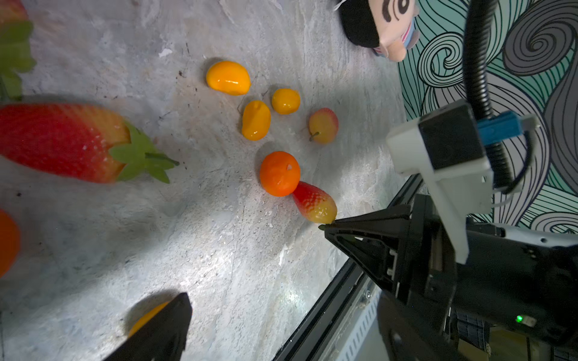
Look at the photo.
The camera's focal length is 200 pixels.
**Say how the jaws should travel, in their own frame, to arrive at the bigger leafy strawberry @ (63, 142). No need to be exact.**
left by 11 centimeters, then up by 6 centimeters, then forward by 4 centimeters

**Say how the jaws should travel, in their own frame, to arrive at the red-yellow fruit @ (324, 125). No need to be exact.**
right by 5 centimeters, then up by 4 centimeters, then forward by 19 centimeters

